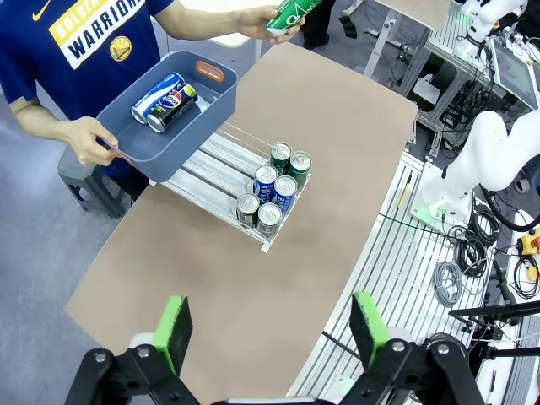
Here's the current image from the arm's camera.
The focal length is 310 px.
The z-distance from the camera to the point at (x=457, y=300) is 33.6 inches.
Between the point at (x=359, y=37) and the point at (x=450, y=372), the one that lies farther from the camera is the point at (x=359, y=37).
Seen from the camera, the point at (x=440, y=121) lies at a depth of 76.4 inches.
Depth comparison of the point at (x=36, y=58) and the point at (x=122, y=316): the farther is the point at (x=122, y=316).
